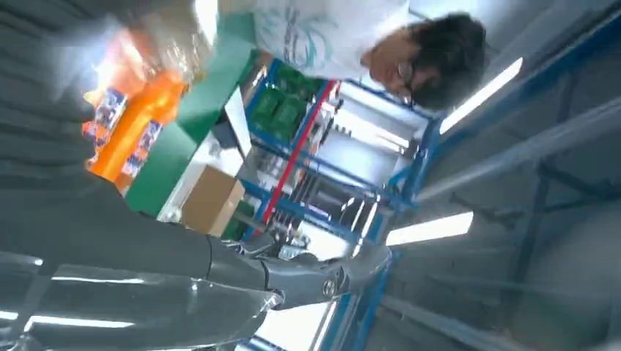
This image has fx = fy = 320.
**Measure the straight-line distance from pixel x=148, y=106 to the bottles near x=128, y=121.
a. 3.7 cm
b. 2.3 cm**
a.

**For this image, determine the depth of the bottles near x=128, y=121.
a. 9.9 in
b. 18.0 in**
b.

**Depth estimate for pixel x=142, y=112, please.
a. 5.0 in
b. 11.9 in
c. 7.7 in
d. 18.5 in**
d.

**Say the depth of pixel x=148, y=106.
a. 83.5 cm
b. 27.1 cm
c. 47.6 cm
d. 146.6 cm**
c.

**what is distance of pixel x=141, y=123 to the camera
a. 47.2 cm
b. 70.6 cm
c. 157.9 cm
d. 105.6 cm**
a.

